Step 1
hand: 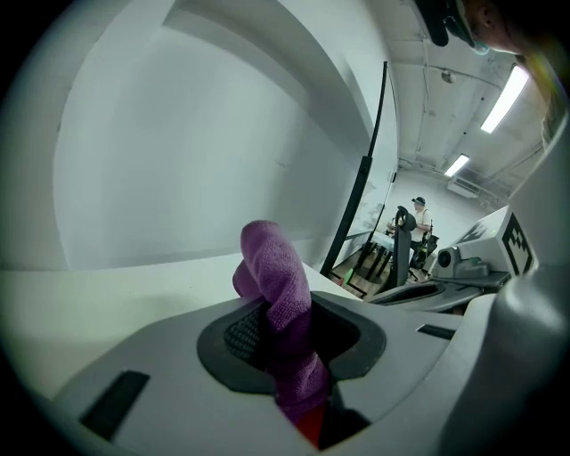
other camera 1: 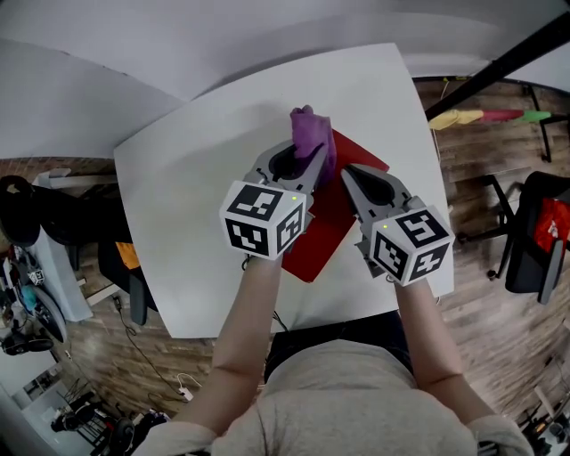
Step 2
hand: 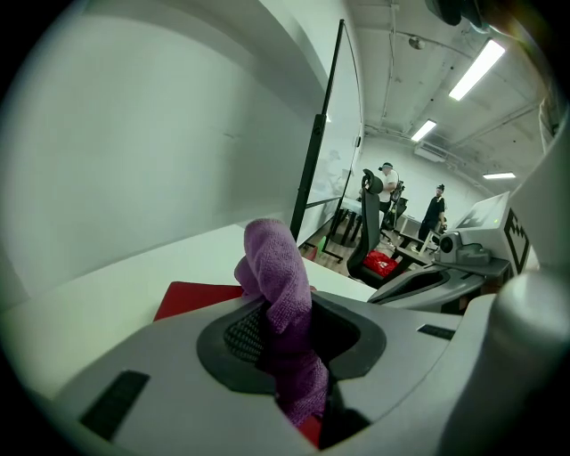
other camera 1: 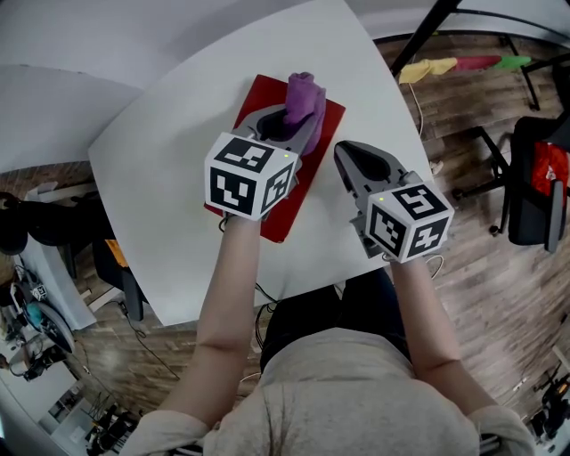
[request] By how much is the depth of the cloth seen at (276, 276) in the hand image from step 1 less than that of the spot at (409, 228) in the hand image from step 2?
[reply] 345.5 centimetres
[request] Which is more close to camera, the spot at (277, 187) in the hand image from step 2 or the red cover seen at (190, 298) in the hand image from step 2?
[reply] the red cover seen at (190, 298) in the hand image from step 2
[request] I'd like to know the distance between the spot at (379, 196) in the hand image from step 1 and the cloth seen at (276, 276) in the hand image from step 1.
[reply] 102.8 centimetres
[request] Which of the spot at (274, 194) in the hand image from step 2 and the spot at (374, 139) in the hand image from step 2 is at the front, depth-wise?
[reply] the spot at (274, 194) in the hand image from step 2
